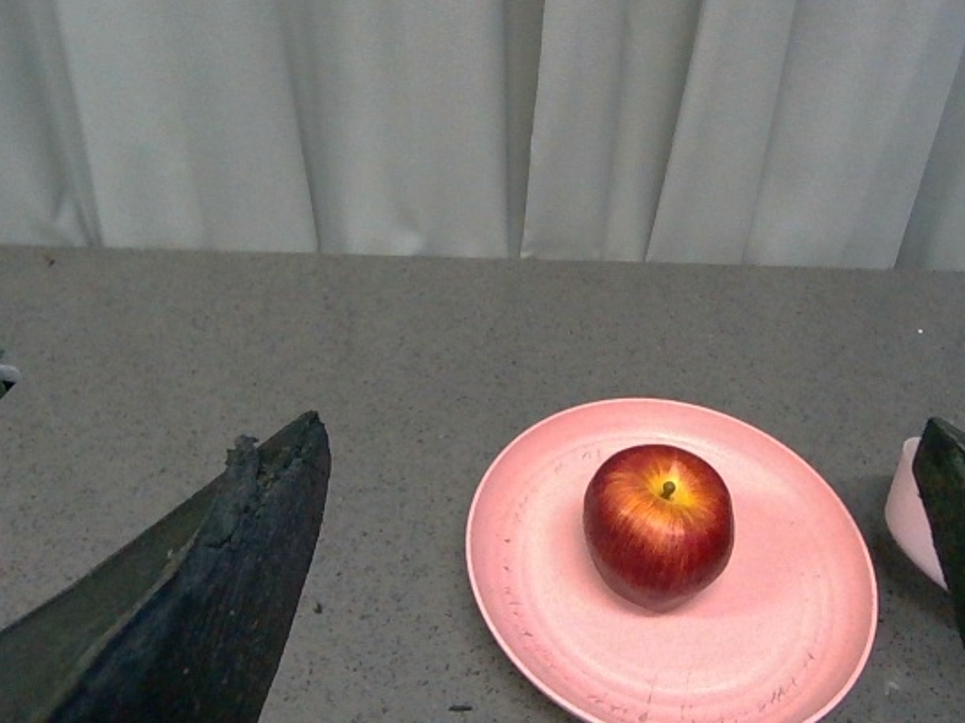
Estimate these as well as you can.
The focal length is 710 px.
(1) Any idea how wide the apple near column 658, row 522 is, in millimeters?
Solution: 77 mm.
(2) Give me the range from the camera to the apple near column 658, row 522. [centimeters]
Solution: 35.2 cm.
